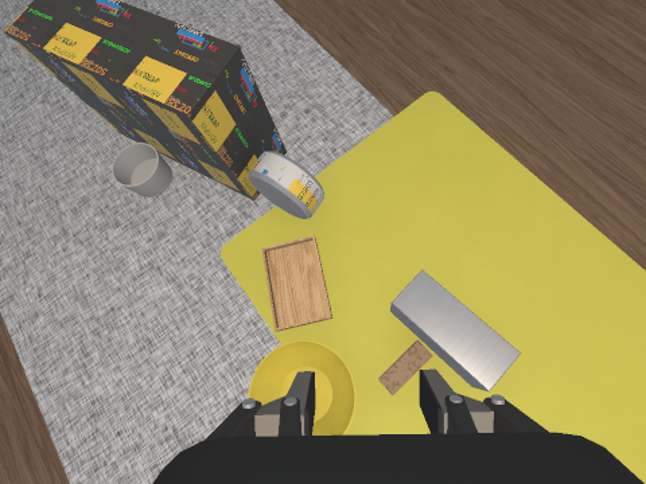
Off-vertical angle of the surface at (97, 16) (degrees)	90
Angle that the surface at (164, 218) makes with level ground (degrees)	0
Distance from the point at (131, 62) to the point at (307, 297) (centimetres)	28
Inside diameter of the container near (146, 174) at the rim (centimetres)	6
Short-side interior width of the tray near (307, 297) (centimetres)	6
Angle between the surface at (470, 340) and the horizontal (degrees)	0
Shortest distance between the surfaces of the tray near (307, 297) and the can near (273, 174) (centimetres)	2
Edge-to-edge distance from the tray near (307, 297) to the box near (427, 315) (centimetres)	6
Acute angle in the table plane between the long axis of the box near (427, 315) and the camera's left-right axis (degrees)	45
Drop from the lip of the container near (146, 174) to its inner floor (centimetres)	3
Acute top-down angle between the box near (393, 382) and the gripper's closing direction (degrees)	41
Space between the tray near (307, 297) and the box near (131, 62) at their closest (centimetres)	7
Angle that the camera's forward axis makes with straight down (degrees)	20
